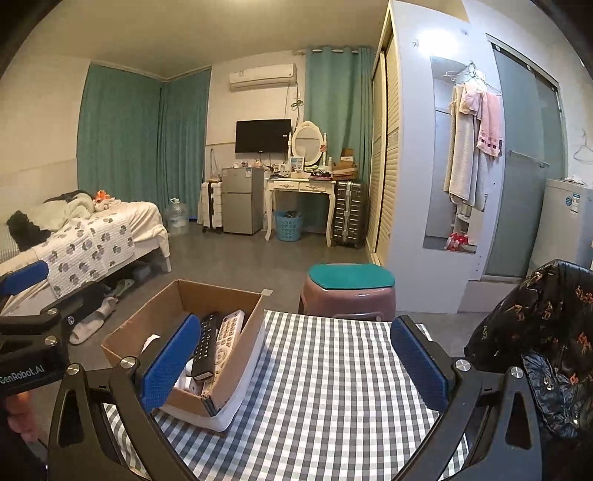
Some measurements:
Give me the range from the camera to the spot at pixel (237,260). Approximately 2.11 metres
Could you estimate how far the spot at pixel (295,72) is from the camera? Approximately 2.40 metres
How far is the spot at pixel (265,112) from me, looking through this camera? Approximately 2.70 metres
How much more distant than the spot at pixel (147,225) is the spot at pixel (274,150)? Approximately 1.31 metres
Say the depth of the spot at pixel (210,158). Approximately 3.09 metres
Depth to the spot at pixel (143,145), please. Approximately 2.90 metres
